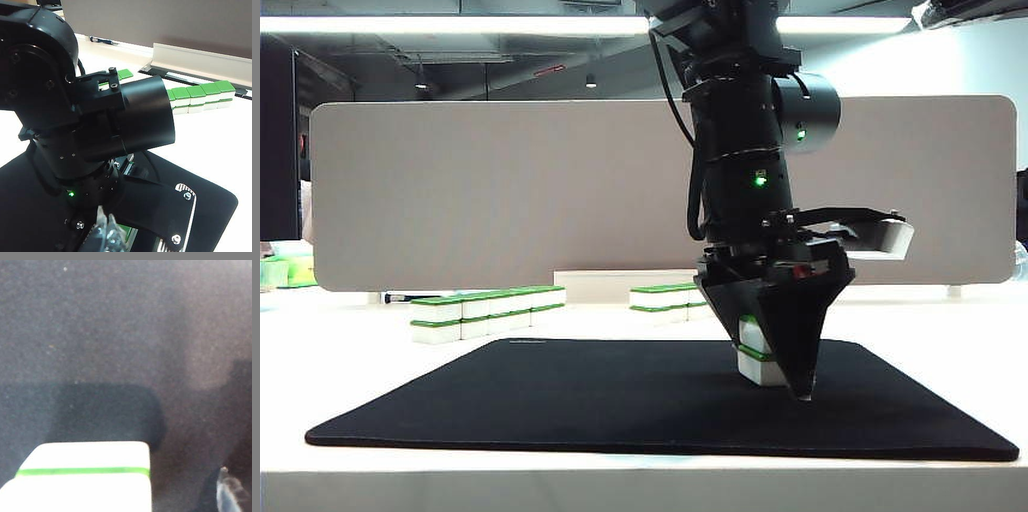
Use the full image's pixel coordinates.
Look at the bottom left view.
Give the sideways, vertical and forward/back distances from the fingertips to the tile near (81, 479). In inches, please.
left 0.4 inches, up 0.7 inches, back 0.6 inches
